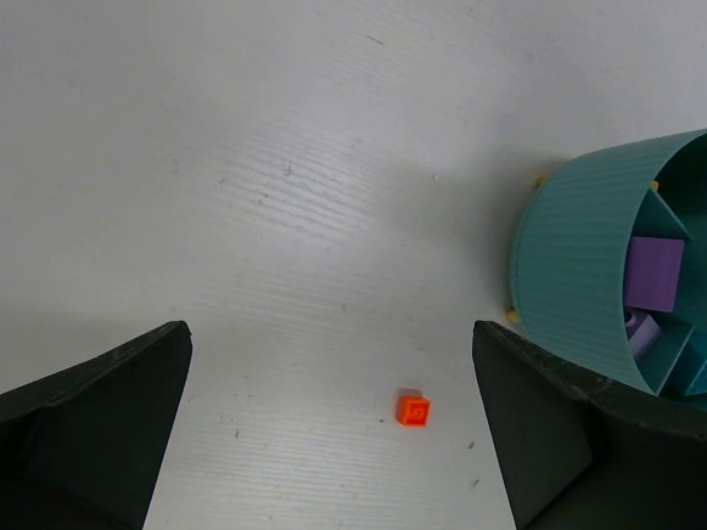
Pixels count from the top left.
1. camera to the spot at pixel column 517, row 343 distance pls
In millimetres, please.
about 119 millimetres
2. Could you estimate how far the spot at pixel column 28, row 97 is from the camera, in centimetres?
about 20.2 centimetres
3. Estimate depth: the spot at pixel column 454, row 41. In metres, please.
about 0.284 metres
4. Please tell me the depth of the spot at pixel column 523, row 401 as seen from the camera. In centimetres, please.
about 10.8 centimetres
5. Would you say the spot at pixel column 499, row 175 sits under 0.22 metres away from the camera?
no
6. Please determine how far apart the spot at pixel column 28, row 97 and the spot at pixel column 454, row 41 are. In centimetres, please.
about 22.3 centimetres
